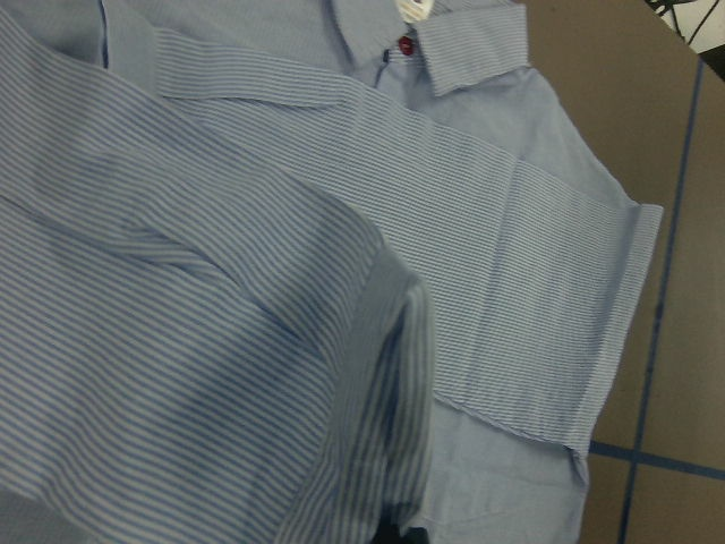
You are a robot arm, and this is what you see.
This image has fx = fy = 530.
Q1. What's the range from the camera to pixel x=169, y=280? I need it in centimeters. Answer in a sentence.
A1. The camera sees pixel x=169, y=280 at a depth of 22.9 centimeters.

Q2. Of pixel x=82, y=49 and pixel x=647, y=237, which is a longer way from the camera? Answer in a sentence.
A2. From the camera's viewpoint, the farther of pixel x=82, y=49 and pixel x=647, y=237 is pixel x=647, y=237.

Q3. Let me know whether pixel x=270, y=33 is farther from the camera than 50 centimeters.
A3. no

Q4. Pixel x=270, y=33 and pixel x=52, y=130: distance? I need it in centimeters. Answer in a sentence.
A4. The real-world distance between pixel x=270, y=33 and pixel x=52, y=130 is approximately 12.6 centimeters.

Q5. Need depth of pixel x=237, y=502 from the camera. I need it in centimeters. Answer in a sentence.
A5. From the lens, pixel x=237, y=502 is about 22.7 centimeters away.

Q6. Give me the range from the camera to pixel x=52, y=130. I need it in centimeters. Answer in a sentence.
A6. The estimated depth of pixel x=52, y=130 from the camera is 22.0 centimeters.

Q7. How far into the scene is pixel x=127, y=393, counting from the camera? I need it in centimeters. Answer in a sentence.
A7. Measured from the camera, pixel x=127, y=393 is 21.6 centimeters away.

Q8. How far would I have to move to get from pixel x=169, y=280 to pixel x=237, y=502 in a straight line? I need it in centimeters. Tell me briefly.
A8. Straight-line distance, pixel x=169, y=280 to pixel x=237, y=502: 10.0 centimeters.

